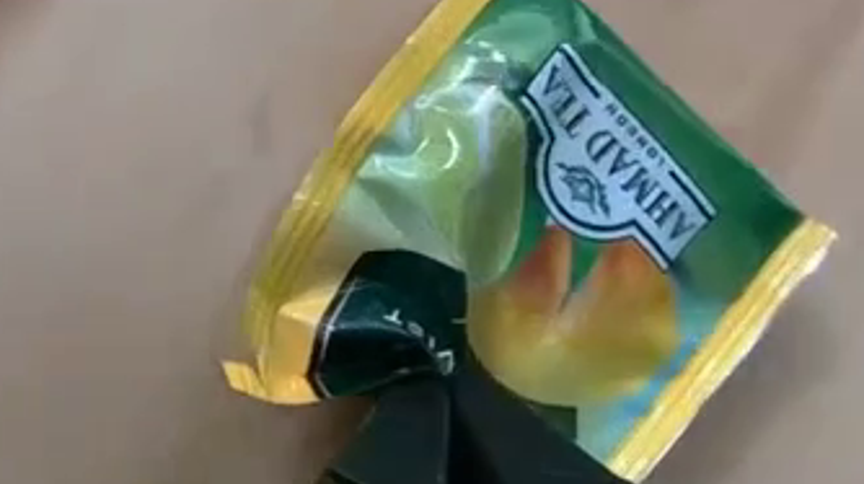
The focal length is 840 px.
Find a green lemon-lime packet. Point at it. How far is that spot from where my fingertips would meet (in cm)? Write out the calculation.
Where the fingertips would meet: pixel (458, 415), depth ≈ 11.0 cm
Green lemon-lime packet: pixel (534, 221), depth ≈ 11.0 cm
Forward = object depth - fingertip depth = 11.0 - 11.0 = 0.0 cm
Right of the fingertips ≈ 1.0 cm
Down from the fingertips ≈ -2.5 cm
Straight-line distance = sqrt(forward^2 + right^2 + down^2) = sqrt(0.0^2 + 1.0^2 + (-2.5)^2) = 2.7 cm
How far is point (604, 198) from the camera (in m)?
0.112
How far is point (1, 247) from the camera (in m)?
0.096
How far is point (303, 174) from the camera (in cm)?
10.8
